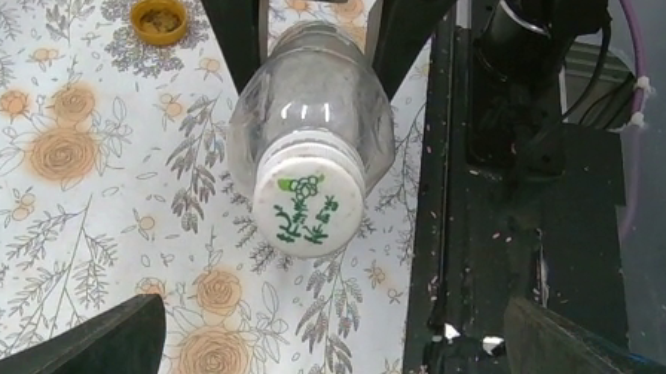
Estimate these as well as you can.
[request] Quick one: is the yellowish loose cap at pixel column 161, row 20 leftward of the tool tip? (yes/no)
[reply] yes
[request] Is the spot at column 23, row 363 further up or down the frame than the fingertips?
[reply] down
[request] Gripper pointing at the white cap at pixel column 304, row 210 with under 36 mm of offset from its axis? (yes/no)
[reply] yes
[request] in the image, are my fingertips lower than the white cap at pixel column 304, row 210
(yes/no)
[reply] yes
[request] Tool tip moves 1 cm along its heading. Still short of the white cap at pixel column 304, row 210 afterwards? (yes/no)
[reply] yes
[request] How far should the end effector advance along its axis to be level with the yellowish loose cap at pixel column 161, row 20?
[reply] 0.321 m
